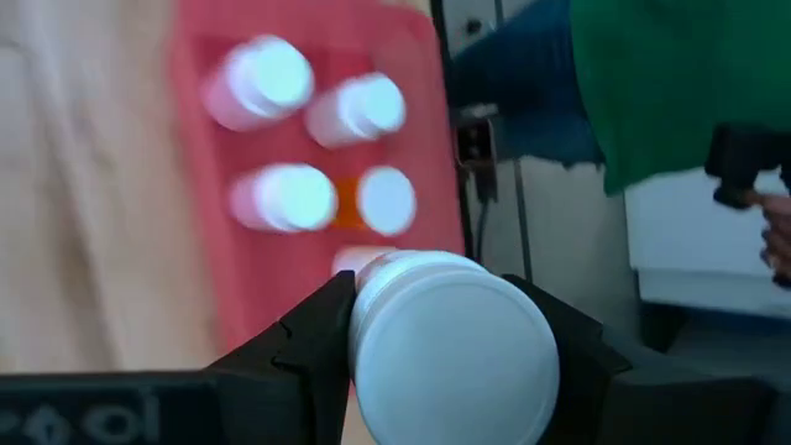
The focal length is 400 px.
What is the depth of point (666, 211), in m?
1.78
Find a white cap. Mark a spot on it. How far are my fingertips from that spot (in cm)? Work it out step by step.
Where the fingertips would meet: at (435, 295), depth ≈ 11.0 cm
White cap: at (386, 192), depth ≈ 27.5 cm
Forward = object depth - fingertip depth = 27.5 - 11.0 = 16.5 cm
Right of the fingertips ≈ -1.8 cm
Down from the fingertips ≈ -4.2 cm
Straight-line distance = √(forward² + right² + down²) = √(16.5² + (-1.8)² + (-4.2)²) = 17.1 cm
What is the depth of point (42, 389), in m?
0.03
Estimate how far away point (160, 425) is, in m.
0.04
